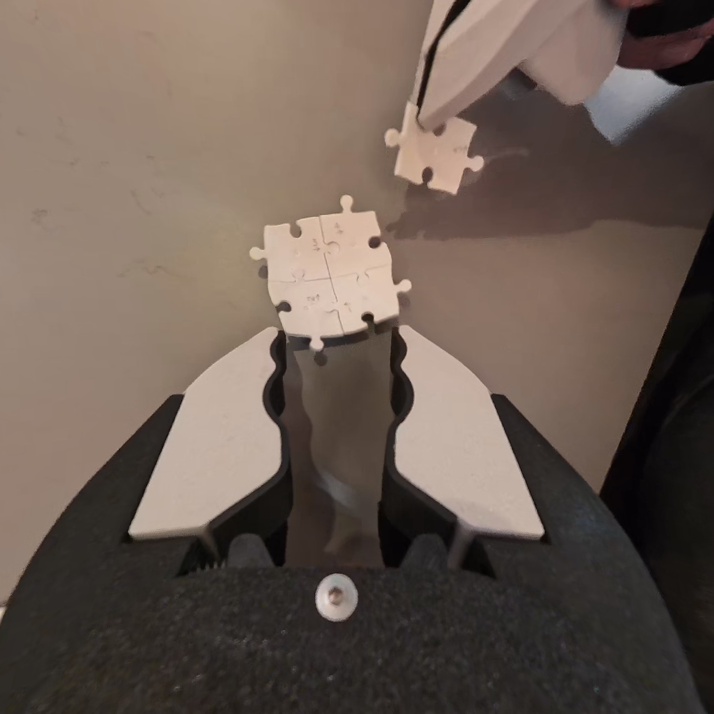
**Question:** how far apart pixel (221, 370) and pixel (165, 528)
Answer in mm. Digits only.
**Answer:** 48

**Question:** Estimate the distance between the camera and pixel (165, 528). Answer in mm. Digits only.
**Answer:** 60

**Question:** So how far away from us is pixel (198, 38) in this picture in mm? Digits only.
**Answer:** 164

**Question:** camera to pixel (221, 370) distance pls
Answer in mm. Digits only.
**Answer:** 99

